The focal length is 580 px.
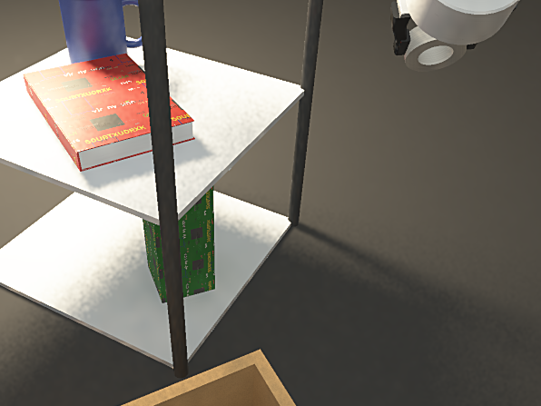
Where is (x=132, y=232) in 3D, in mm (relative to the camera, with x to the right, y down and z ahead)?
(-205, 43, 852)

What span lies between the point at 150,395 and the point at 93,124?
0.297 m

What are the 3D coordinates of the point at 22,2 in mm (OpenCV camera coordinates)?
(-654, -528, 1547)

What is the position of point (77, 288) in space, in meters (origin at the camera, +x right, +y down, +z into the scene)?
(-0.255, 0.113, 0.760)

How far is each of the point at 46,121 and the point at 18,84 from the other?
0.104 m

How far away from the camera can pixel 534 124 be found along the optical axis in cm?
118.3

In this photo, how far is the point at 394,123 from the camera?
3.792ft

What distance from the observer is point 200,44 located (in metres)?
1.399

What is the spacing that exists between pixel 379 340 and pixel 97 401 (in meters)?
0.349

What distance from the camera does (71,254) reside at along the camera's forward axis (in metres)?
0.808

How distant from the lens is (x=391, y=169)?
1030 mm

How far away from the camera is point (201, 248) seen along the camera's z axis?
2.346 feet

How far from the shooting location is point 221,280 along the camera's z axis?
30.90 inches

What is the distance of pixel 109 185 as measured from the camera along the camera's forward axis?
0.570 meters

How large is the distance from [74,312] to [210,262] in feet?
0.598

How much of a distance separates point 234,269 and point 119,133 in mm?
281

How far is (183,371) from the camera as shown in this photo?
2.168 ft
